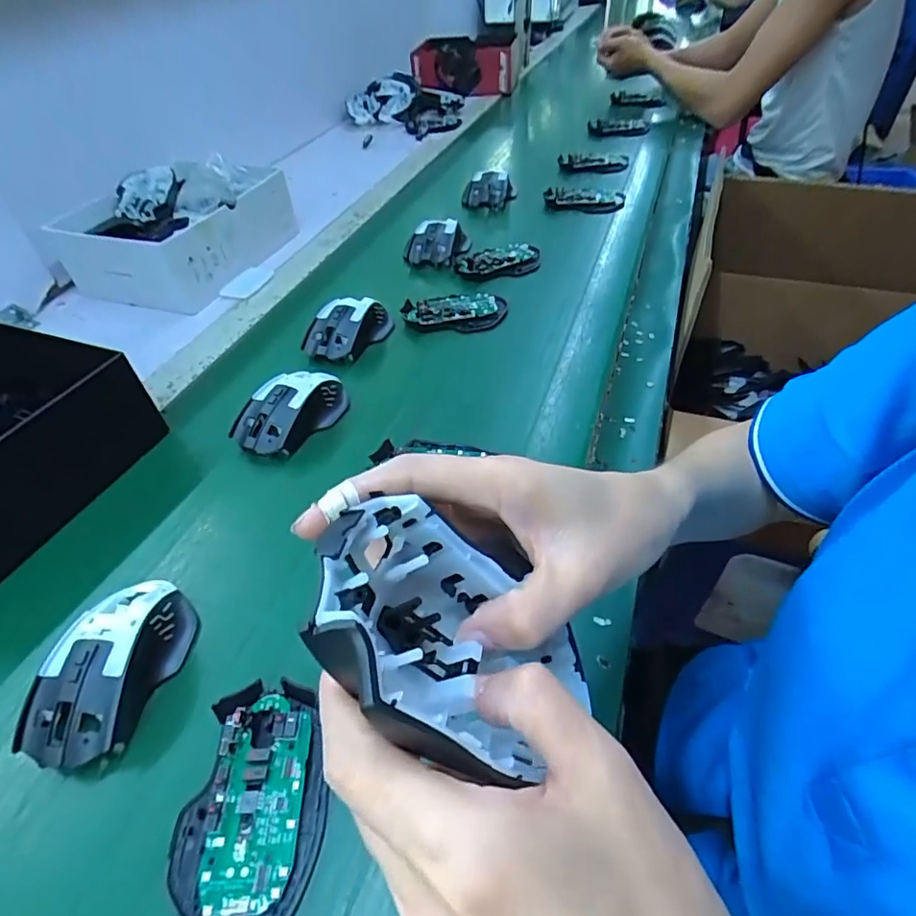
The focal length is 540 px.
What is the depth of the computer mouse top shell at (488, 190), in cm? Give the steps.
Edge pixels: (462, 195), (516, 195)
Real size: about 8.1 cm
Size in pixels = 516 - 462 = 54 px
Depth = focal length * real size / size in pixels = 540 * 8.1 / 54 = 81.0 cm
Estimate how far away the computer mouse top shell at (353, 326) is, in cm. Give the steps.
Edge pixels: (307, 330), (392, 330)
Real size: about 9.2 cm
Size in pixels = 392 - 307 = 85 px
Depth = focal length * real size / size in pixels = 540 * 9.2 / 85 = 58.4 cm
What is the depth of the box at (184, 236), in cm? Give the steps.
Edge pixels: (81, 293), (282, 172)
Real size: about 31.8 cm
Size in pixels = sqrt((282 - 81)^2 + (293 - 172)^2) = 235 px
Depth = focal length * real size / size in pixels = 540 * 31.8 / 235 = 73.1 cm
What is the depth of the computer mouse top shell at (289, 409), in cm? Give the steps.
Edge pixels: (238, 446), (337, 377)
Real size: about 10.9 cm
Size in pixels = sqrt((337 - 238)^2 + (446 - 377)^2) = 121 px
Depth = focal length * real size / size in pixels = 540 * 10.9 / 121 = 48.6 cm
